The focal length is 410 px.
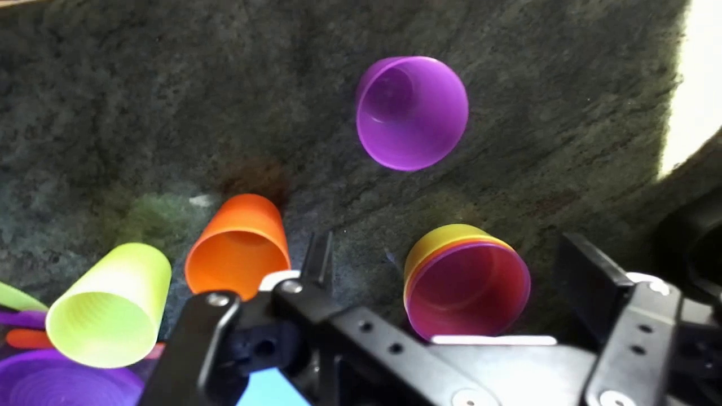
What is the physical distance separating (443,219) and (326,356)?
33.4 cm

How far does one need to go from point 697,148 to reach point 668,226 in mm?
86

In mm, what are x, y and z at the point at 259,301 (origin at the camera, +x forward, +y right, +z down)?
(116, -29, 27)

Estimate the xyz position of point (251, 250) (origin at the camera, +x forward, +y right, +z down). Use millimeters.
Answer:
(369, -101, 40)

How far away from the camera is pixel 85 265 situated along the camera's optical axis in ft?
1.259

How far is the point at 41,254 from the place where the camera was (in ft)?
1.220

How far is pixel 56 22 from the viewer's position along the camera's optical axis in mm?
300

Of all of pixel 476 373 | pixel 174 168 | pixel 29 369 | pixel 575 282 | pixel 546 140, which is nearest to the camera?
pixel 476 373

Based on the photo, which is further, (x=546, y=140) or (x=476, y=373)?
(x=546, y=140)

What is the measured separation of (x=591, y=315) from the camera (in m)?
0.134

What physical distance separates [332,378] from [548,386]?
47 mm

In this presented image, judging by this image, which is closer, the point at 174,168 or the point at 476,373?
the point at 476,373

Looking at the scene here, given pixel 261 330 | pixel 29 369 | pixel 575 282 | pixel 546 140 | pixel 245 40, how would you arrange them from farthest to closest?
1. pixel 29 369
2. pixel 546 140
3. pixel 245 40
4. pixel 575 282
5. pixel 261 330

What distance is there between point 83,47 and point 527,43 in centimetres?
34.9

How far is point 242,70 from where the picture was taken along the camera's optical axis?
331 millimetres

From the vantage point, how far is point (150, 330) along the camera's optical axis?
1.105 feet

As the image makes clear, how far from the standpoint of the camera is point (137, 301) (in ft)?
1.026

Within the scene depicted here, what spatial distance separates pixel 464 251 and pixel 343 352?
0.344 m

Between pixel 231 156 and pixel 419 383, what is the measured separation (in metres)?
0.321

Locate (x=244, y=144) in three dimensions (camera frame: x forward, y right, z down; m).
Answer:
(0.356, -0.103, -0.052)

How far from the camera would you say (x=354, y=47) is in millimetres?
334

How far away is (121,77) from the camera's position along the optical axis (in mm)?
321

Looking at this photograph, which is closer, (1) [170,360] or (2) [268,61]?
(1) [170,360]
